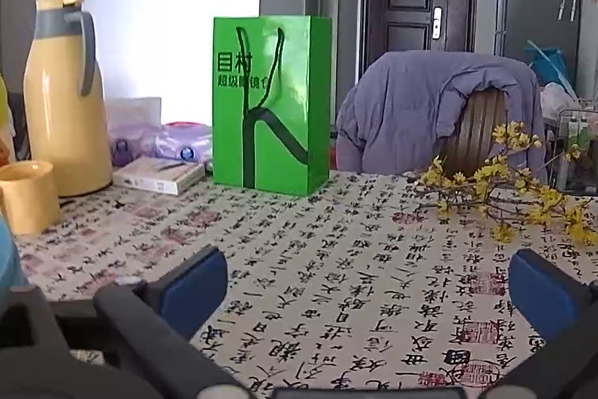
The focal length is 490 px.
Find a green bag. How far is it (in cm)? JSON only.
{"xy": [271, 111], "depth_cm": 74.3}
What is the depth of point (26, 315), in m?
0.069
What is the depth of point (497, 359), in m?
0.382
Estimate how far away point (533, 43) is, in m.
2.825
